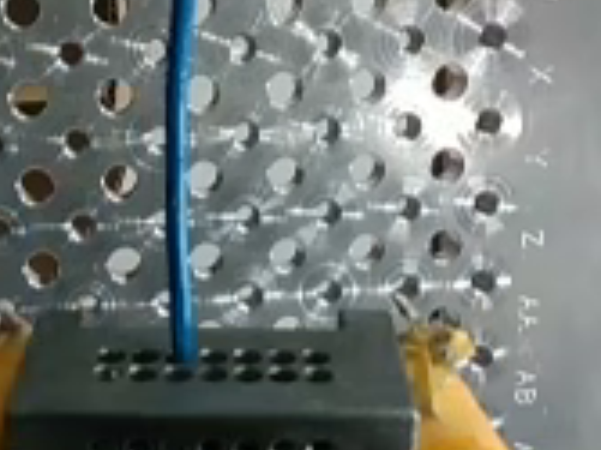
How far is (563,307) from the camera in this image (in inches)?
11.63

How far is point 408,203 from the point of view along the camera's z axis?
0.926 ft

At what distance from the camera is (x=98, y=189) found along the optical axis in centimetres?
26.6

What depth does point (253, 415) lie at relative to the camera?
0.11m

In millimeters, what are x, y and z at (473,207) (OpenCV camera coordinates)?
(44, -4, 285)

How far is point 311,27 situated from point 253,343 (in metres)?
0.16

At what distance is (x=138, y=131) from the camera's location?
0.27 meters

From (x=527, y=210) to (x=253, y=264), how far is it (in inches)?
2.85

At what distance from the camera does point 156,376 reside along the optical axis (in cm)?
11.7

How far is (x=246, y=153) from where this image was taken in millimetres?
271

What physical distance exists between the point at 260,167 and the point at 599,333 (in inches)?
4.08

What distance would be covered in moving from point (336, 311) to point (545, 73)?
0.259 feet

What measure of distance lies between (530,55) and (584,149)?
0.094ft

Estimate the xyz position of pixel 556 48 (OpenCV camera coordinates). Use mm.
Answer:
(63, -43, 280)

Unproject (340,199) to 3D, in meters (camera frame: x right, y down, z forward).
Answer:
(0.010, -0.006, 0.278)

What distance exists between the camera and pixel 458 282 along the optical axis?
0.29 metres

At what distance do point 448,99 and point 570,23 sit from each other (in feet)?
0.11

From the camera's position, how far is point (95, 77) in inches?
10.27
